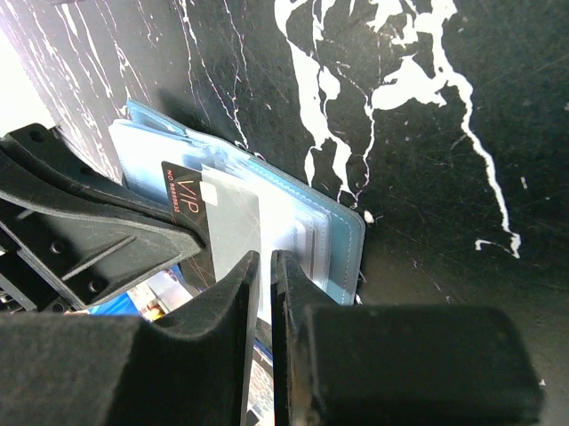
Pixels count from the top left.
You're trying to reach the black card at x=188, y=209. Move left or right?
left

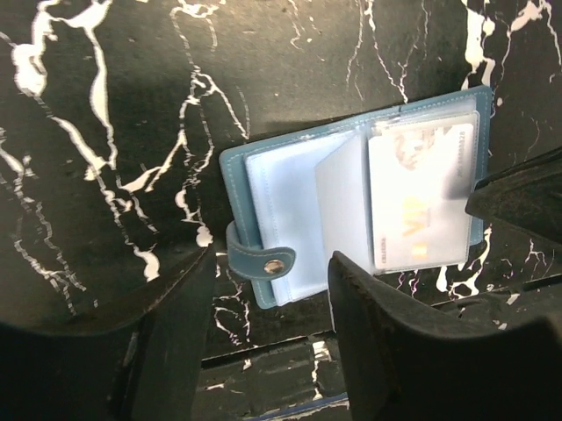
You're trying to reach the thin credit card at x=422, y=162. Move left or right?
right

